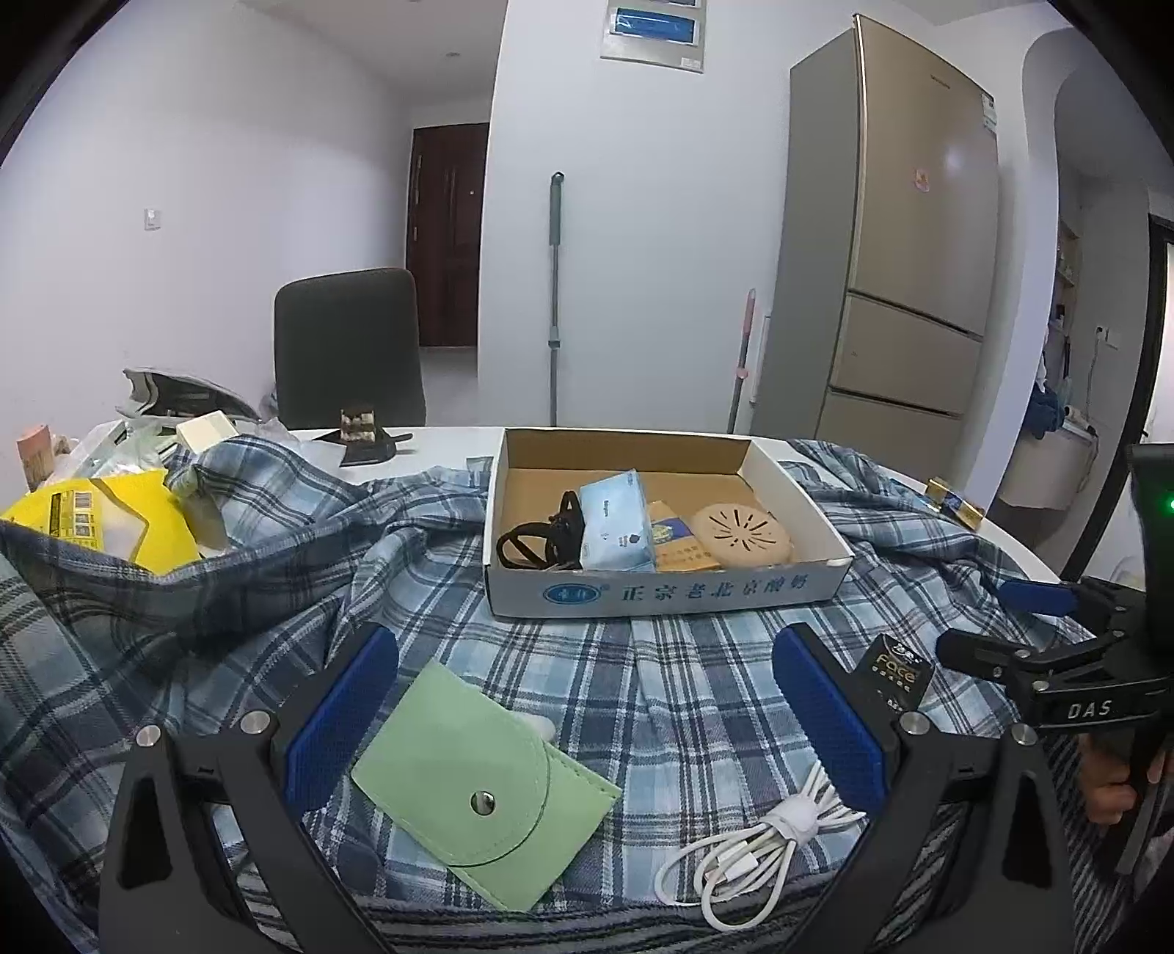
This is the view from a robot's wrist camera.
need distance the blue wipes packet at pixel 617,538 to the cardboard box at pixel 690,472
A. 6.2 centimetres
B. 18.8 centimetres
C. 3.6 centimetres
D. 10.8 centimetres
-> B. 18.8 centimetres
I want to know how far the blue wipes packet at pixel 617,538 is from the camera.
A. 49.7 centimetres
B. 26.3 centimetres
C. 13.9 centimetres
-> B. 26.3 centimetres
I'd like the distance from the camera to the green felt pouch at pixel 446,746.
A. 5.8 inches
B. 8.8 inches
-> A. 5.8 inches
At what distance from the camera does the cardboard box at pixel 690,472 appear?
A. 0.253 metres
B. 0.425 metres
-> B. 0.425 metres
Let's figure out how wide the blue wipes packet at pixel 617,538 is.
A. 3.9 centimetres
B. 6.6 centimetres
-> A. 3.9 centimetres
